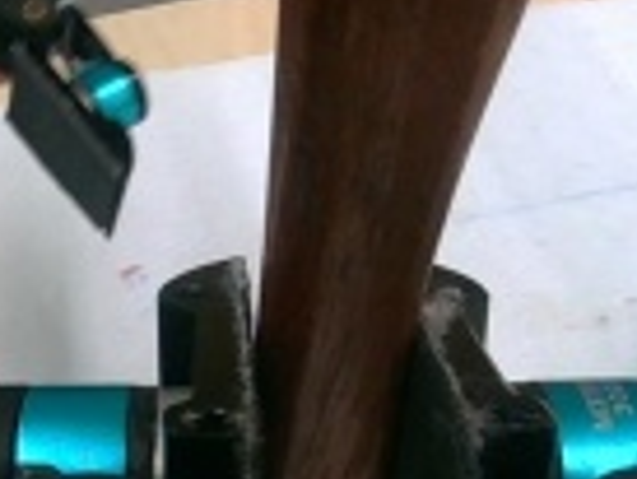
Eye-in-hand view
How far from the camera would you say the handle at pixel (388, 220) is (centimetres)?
8.0cm
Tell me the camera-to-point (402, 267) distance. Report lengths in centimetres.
8.3cm
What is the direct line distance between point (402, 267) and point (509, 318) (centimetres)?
26.4cm
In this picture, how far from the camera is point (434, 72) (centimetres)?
7.1cm
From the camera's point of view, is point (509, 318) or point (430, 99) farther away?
point (509, 318)
